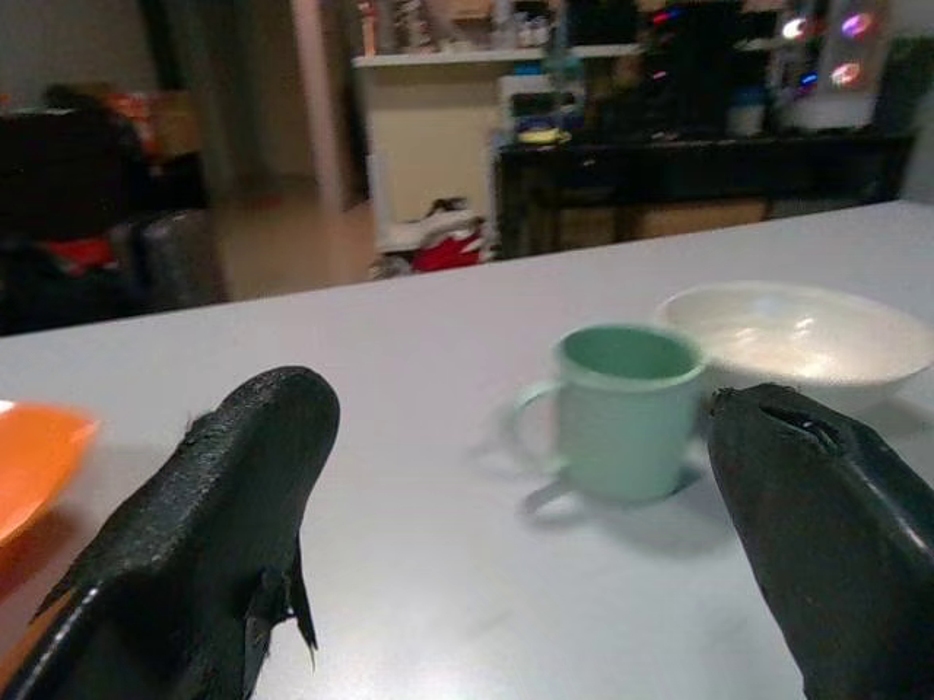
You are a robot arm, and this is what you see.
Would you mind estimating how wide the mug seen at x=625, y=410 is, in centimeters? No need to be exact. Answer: 9 centimeters
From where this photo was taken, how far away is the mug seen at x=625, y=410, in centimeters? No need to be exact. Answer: 32 centimeters
